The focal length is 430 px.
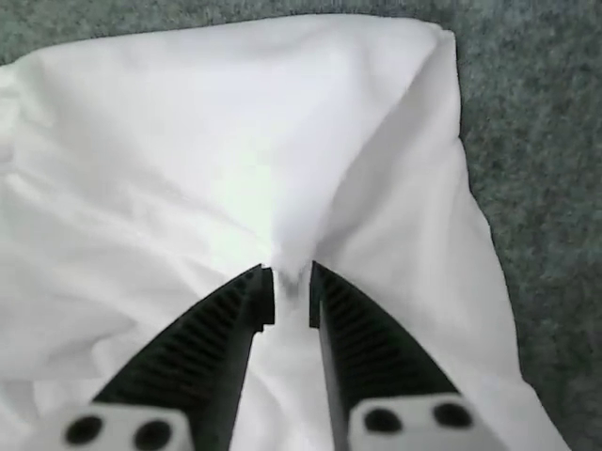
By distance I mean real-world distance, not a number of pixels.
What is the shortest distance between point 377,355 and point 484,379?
0.235 ft

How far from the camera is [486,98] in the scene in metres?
0.139

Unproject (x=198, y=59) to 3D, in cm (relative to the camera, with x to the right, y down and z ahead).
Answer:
(-3.3, -5.5, 14.7)

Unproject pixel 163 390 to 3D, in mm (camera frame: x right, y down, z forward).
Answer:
(-27, 34, 86)

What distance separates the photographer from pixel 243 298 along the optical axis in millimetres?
124

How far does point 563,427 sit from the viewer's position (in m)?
0.159

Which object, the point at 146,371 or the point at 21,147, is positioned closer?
the point at 146,371

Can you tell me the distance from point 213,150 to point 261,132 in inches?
0.74

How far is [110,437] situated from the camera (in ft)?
0.237

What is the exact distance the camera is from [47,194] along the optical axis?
0.163 m

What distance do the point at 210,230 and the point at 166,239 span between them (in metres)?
0.018

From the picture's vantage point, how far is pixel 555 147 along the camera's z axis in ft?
0.456

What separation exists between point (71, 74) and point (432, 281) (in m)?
0.148

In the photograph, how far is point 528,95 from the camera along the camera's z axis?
0.137m

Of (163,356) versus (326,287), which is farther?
(326,287)

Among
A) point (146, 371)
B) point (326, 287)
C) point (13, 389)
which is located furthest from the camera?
point (13, 389)

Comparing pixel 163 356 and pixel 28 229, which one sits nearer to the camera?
pixel 163 356

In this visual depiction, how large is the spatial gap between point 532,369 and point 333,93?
12.1cm

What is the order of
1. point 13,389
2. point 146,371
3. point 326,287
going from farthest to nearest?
point 13,389 > point 326,287 > point 146,371

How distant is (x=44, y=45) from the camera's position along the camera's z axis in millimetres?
155

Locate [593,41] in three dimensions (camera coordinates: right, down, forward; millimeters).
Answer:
(91, -55, 130)

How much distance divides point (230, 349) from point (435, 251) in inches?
3.29

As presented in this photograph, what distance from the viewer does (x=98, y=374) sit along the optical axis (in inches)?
6.82
